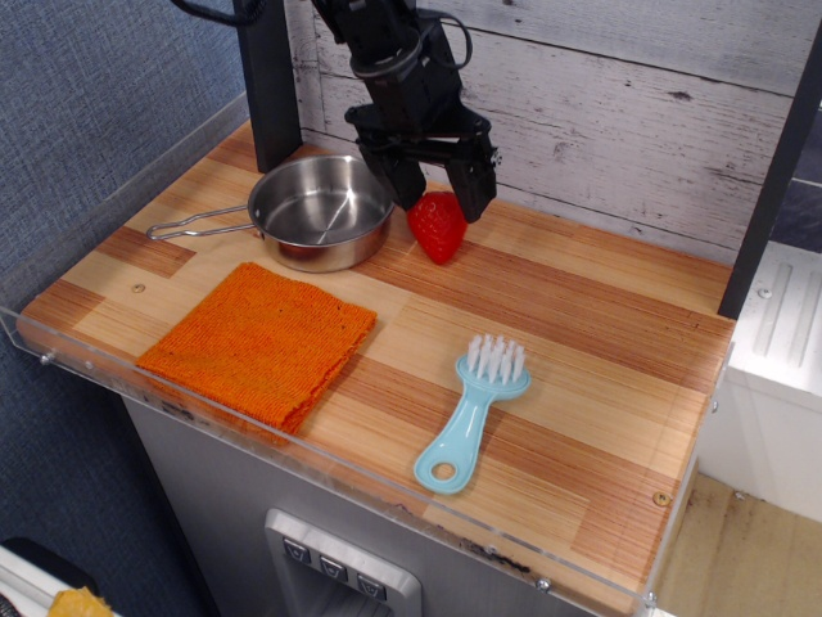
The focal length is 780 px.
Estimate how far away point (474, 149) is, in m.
0.432
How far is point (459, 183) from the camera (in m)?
0.442
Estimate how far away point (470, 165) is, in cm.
43.3
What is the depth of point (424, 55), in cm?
41.9
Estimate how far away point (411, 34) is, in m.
0.415
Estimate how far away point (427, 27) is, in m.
0.418
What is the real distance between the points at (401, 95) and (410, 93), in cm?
0.5
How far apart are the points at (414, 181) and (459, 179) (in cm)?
6.7
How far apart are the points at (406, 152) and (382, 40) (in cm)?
8.1
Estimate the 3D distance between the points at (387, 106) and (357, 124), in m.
0.041
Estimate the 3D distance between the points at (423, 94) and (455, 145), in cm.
3.6
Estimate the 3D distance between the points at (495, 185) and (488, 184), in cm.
0.4
